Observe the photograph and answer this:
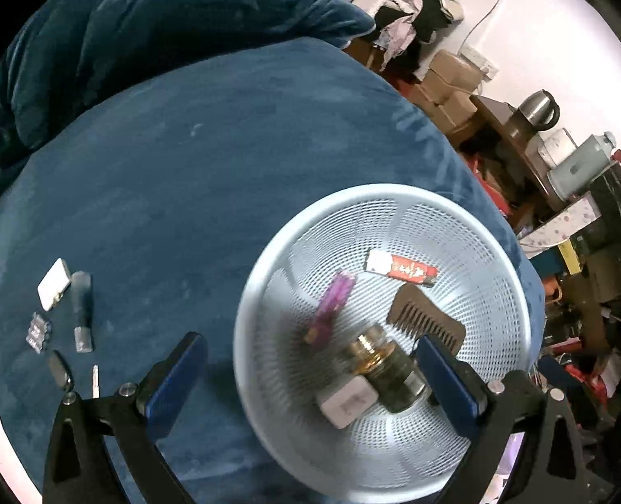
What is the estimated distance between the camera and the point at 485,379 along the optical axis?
7.23 inches

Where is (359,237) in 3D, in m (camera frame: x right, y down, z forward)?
(0.047, -0.014, 0.237)

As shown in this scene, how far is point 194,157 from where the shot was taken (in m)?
0.29

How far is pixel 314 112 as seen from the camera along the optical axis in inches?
13.73

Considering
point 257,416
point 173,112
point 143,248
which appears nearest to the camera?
point 257,416

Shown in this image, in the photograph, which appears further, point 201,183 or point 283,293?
point 201,183

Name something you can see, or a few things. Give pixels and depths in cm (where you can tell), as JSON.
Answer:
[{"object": "white cube", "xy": [348, 402], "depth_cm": 15.9}, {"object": "white box", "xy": [54, 289]}, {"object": "red-and-white box", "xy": [402, 269], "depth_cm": 24.4}, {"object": "cushion", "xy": [192, 175], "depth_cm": 28.1}, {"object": "pale blue mesh basket", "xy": [491, 277]}, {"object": "wooden comb", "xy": [426, 318], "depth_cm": 22.4}]

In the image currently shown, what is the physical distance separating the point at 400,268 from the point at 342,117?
0.26 metres

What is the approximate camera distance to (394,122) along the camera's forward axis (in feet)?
1.19

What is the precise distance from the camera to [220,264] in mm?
238

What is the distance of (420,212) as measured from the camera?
0.21 meters

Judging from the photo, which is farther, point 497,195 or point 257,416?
point 497,195

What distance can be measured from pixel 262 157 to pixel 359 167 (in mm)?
125

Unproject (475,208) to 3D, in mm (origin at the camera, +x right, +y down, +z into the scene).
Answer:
(242, -67, 311)

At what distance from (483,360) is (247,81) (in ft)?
1.79

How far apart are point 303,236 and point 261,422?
0.13 m

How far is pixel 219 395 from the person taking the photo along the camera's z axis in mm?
188

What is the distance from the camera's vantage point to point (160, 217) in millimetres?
253
